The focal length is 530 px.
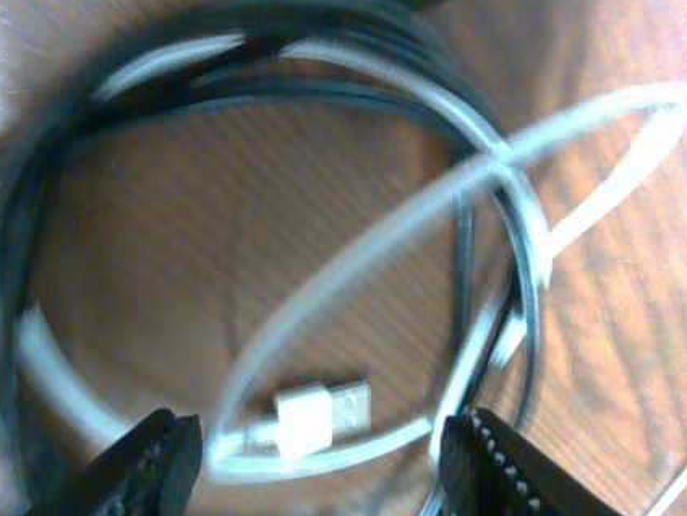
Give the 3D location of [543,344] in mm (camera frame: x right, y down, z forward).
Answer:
(64, 28, 171)

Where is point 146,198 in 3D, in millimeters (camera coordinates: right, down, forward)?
(-39, -12, 102)

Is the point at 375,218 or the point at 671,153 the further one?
the point at 671,153

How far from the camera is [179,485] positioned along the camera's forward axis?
9.2cm

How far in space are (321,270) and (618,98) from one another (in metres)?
0.10

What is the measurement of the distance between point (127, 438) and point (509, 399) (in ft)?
0.43

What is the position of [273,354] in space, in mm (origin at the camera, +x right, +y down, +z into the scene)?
(-17, 23, 128)

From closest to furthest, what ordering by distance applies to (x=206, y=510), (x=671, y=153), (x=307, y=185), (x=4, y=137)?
(x=4, y=137) → (x=307, y=185) → (x=206, y=510) → (x=671, y=153)

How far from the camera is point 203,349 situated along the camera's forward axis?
0.12m

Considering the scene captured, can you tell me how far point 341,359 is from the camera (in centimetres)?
13.8

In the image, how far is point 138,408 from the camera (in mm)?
117

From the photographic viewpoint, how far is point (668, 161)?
6.51 inches

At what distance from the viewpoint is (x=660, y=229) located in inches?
6.92

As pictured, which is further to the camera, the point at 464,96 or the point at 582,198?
the point at 582,198

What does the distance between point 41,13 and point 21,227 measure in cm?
3.7

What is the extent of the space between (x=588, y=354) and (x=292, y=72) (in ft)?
0.47

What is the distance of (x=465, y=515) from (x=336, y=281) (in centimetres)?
5.8

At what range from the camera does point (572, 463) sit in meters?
0.21

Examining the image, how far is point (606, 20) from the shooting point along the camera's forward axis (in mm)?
135

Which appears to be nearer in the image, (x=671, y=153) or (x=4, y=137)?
(x=4, y=137)

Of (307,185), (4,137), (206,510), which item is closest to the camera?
(4,137)

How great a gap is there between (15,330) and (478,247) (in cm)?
11.1

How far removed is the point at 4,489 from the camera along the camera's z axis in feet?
0.36
